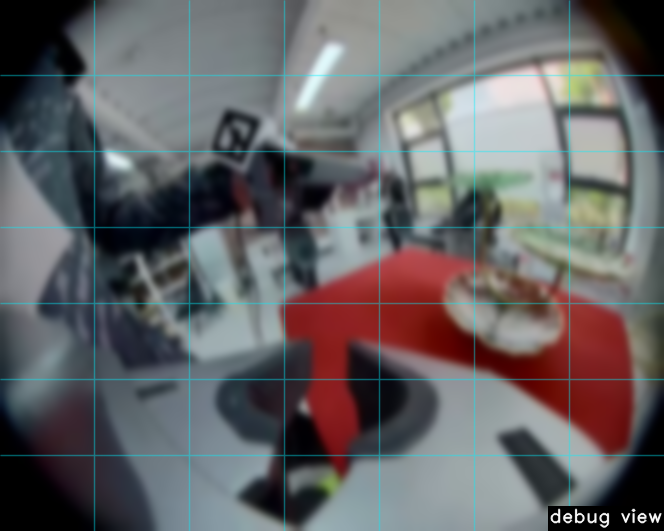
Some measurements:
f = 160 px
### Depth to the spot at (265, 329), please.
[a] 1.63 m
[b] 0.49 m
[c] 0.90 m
[a]

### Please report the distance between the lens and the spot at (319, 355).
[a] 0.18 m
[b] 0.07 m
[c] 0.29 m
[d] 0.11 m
[c]

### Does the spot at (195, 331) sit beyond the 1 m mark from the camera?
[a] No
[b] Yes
[b]

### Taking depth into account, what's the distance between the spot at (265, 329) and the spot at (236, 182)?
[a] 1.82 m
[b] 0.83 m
[a]

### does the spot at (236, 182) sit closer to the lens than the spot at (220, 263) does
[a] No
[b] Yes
[b]

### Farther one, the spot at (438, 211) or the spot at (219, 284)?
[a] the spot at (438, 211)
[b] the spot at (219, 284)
[a]

